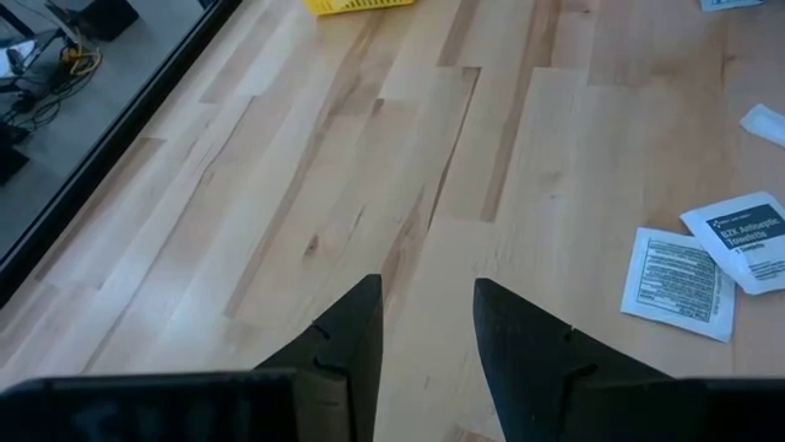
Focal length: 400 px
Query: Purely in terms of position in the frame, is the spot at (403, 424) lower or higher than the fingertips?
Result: lower
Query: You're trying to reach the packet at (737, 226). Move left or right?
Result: right
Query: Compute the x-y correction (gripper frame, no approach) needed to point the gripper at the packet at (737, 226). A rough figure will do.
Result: right: 18 centimeters, down: 2 centimeters
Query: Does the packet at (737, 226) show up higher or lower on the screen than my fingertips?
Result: higher
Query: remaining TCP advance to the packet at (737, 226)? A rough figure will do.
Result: 11 centimeters
